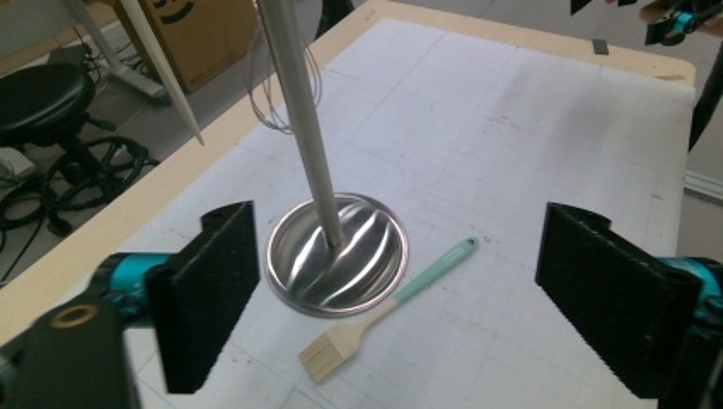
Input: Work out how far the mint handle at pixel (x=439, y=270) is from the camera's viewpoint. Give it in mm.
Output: 357 millimeters
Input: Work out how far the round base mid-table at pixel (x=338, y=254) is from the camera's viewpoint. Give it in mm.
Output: 369 millimeters
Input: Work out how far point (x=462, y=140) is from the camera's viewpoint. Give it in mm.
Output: 473 millimeters
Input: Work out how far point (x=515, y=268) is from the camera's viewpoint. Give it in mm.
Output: 358 millimeters
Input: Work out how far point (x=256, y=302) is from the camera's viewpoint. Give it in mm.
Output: 353 millimeters
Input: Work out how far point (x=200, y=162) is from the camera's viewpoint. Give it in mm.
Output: 494 millimeters
